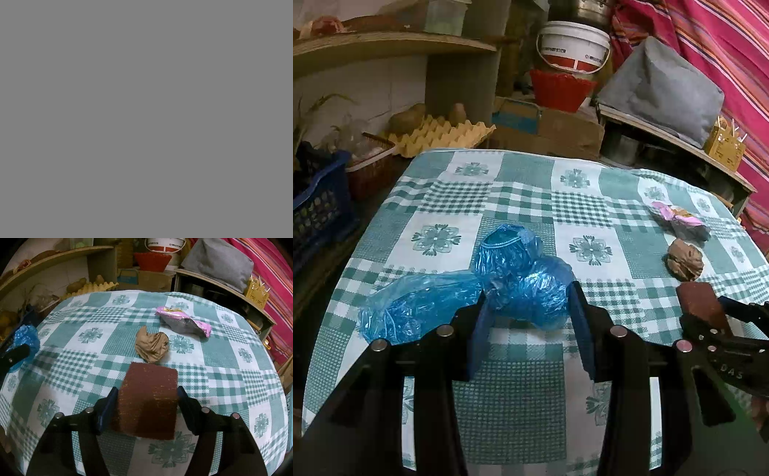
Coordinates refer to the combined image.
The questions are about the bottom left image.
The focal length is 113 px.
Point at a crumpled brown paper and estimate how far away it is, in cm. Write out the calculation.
Location: (151, 346)
Opposite edges: (135, 340), (167, 352)
Apparent size = sqrt((167 - 135)**2 + (352 - 340)**2) = 34 px
Physical size ~ 4.2 cm
Distance from the camera = focal length * physical size / apparent size = 113 * 4.2 / 34 = 14.0 cm
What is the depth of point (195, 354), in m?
0.168
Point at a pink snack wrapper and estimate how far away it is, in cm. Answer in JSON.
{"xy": [183, 322], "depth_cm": 16.9}
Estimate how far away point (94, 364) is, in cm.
14.8
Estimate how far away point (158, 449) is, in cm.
8.6
